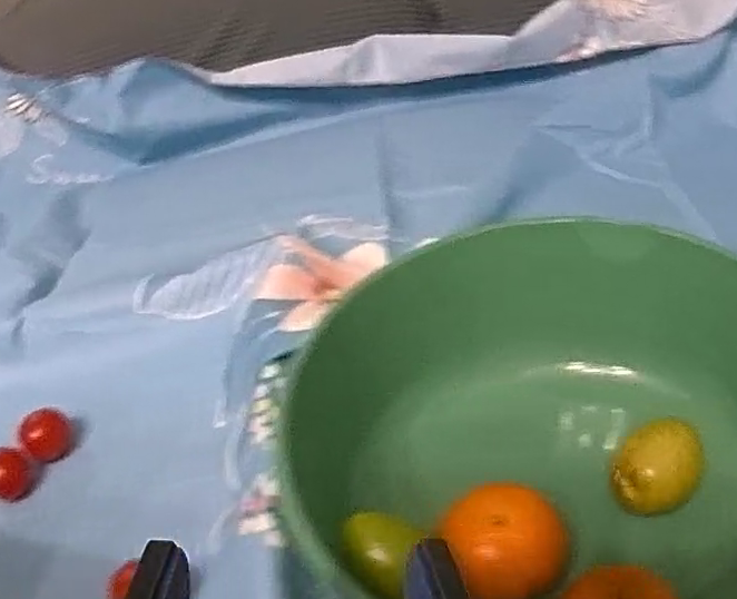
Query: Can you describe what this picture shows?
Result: A gripper reaches over a blue floral cloth with small round red items on the left and a green bowl holding orange, yellow and green fruit on the right.
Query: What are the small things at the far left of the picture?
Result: They are small, round, shiny red items that look like cherry tomatoes.
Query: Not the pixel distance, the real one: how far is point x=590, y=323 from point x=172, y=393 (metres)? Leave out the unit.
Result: 0.219
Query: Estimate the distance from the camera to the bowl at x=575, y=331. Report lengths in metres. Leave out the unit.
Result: 0.302
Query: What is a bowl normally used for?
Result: It is used for holding, mixing or serving food.
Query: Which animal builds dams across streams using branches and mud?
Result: A beaver
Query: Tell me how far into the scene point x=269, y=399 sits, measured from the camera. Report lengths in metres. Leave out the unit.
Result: 0.296
